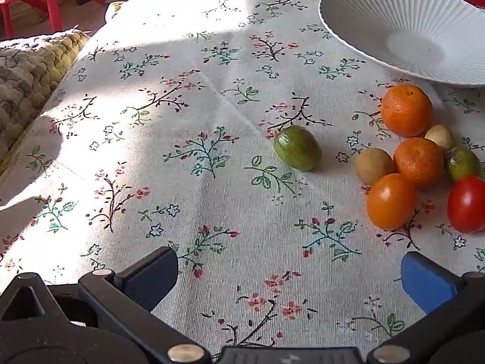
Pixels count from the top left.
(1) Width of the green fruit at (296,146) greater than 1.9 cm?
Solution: yes
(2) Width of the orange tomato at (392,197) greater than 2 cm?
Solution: yes
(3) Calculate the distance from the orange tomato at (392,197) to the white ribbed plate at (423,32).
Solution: They're about 25.2 cm apart.
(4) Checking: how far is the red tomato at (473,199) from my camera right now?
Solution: That's 19.8 cm.
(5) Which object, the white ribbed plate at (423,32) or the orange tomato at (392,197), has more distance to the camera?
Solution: I think the white ribbed plate.
